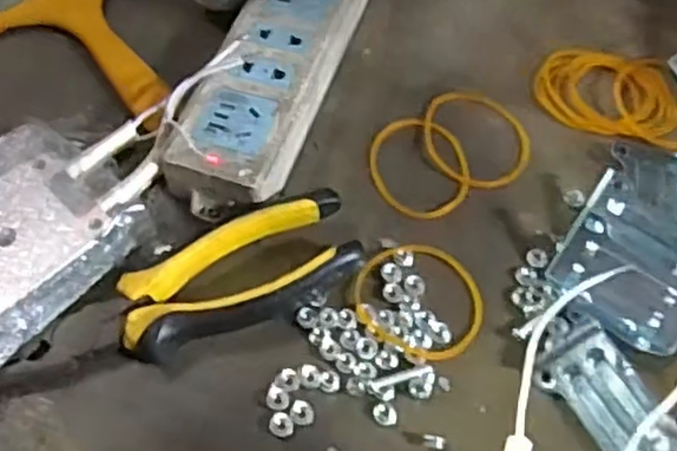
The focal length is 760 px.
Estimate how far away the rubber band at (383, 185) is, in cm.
37.7
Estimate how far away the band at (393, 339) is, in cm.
33.6
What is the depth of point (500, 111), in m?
0.383
